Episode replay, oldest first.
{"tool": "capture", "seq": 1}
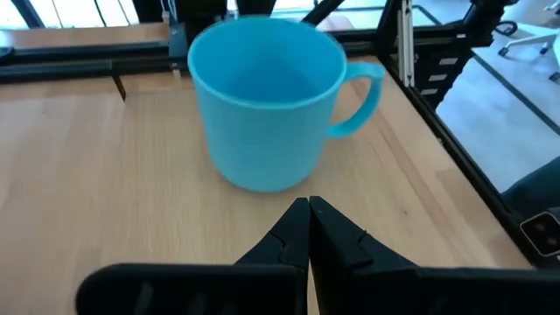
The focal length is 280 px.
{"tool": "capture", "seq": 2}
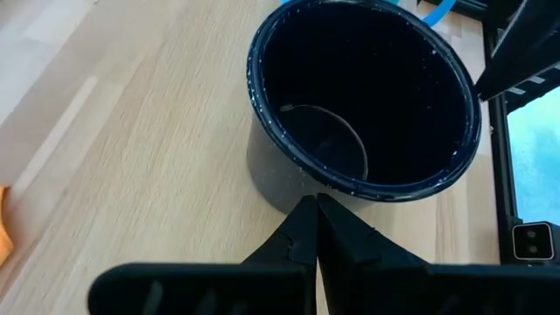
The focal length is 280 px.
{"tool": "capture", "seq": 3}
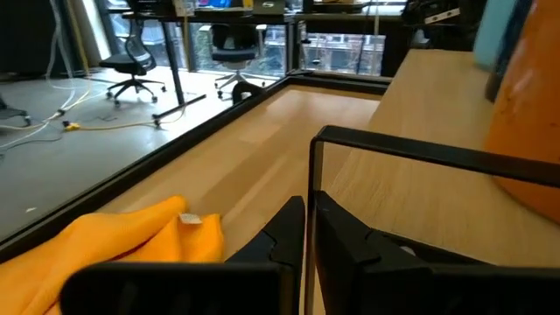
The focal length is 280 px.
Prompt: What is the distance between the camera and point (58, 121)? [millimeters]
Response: 2525 millimeters

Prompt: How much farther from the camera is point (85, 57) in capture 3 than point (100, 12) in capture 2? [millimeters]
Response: 3105 millimeters

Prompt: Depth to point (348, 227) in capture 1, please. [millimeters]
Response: 77 millimeters

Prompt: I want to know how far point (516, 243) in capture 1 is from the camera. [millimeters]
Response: 363 millimeters

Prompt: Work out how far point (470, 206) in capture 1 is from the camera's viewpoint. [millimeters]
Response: 394 millimeters

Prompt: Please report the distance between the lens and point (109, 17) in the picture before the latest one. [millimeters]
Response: 389 millimeters

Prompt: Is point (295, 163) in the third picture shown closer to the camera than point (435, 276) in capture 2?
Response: nope

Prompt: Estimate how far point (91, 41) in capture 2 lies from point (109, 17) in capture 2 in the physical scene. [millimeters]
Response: 49 millimeters

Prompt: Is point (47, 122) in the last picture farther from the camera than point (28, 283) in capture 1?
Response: yep

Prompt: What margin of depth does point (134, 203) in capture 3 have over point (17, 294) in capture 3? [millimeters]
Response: 111 millimeters

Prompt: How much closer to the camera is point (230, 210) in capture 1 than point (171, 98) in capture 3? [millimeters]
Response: 2526 millimeters

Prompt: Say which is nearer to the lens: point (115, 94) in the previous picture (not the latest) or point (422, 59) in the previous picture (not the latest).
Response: point (422, 59) in the previous picture (not the latest)

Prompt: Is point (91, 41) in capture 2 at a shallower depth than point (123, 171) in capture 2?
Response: nope

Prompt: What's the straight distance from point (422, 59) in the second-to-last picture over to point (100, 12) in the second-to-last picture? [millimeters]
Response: 431 millimeters

